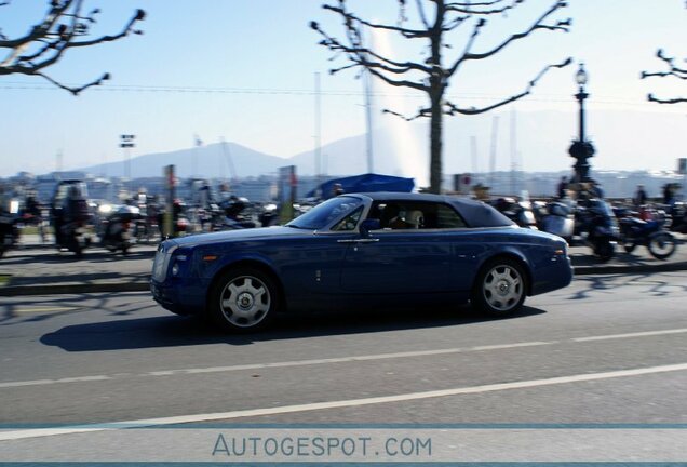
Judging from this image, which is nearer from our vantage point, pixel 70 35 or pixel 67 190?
pixel 70 35

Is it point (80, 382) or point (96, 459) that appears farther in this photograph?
point (80, 382)

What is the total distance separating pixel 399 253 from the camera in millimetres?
8789

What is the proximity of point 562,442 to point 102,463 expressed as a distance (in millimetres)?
2734

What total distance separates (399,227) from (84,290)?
227 inches

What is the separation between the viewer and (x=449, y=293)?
910 cm

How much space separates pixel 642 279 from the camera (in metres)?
14.0

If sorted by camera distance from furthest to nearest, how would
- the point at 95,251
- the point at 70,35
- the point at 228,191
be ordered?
1. the point at 228,191
2. the point at 95,251
3. the point at 70,35

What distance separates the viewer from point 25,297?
1165 cm

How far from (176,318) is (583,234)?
37.2ft

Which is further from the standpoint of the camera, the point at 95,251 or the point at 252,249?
the point at 95,251

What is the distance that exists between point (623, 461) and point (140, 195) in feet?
78.7

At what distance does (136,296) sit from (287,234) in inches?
161

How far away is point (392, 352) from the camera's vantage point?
290 inches

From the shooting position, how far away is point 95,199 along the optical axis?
2681 centimetres

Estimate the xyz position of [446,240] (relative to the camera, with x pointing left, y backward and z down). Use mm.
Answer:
(-1216, -9078, 83)

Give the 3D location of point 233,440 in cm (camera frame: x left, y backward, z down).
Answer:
(68, -476, 128)

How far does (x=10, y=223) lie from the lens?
15.8 meters

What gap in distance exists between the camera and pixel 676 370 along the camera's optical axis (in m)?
6.62

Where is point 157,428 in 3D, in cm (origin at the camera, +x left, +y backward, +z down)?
(121, -499, 126)

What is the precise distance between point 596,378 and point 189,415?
130 inches

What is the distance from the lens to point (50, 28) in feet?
45.6

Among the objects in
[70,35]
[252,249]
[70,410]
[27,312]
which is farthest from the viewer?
[70,35]
